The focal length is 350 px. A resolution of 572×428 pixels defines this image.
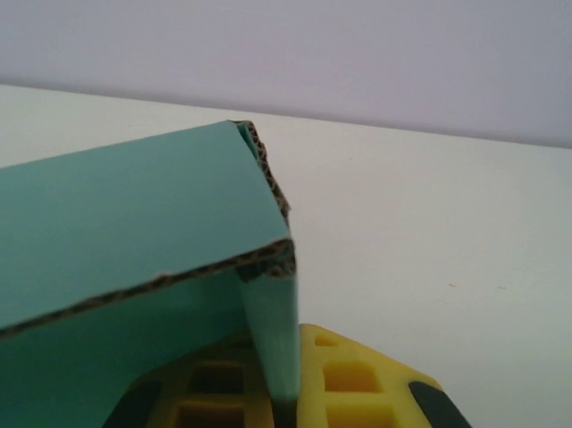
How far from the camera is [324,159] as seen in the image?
16.28 inches

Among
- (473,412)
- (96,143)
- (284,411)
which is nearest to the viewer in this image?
(284,411)

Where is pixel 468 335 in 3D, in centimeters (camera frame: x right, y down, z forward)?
(15.5, 10.4, 29.5)

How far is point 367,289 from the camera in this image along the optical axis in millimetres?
309

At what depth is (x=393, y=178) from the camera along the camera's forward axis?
0.411 metres

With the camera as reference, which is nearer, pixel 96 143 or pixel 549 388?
pixel 549 388

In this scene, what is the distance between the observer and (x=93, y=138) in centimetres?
37.6

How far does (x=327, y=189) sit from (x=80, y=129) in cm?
27.7

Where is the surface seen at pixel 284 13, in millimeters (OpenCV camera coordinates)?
(-2, -202, 351)

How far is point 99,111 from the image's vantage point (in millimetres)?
406

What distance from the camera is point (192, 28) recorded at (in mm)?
362

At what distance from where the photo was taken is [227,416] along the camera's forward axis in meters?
0.060

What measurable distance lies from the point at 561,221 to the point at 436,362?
27.1cm

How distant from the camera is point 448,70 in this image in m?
0.412

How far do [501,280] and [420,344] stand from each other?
0.404 feet

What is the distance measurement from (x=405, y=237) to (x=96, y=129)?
35.0cm

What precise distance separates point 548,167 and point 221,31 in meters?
0.463

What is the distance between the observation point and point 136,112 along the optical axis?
41.4 cm

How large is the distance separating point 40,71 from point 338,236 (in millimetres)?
381

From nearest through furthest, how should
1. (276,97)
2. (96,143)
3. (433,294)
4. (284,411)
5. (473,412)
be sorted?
(284,411)
(473,412)
(433,294)
(96,143)
(276,97)

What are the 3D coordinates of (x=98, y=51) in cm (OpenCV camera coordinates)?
(-20.4, -17.7, 38.1)

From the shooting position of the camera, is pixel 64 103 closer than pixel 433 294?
No

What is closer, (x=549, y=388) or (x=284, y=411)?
(x=284, y=411)
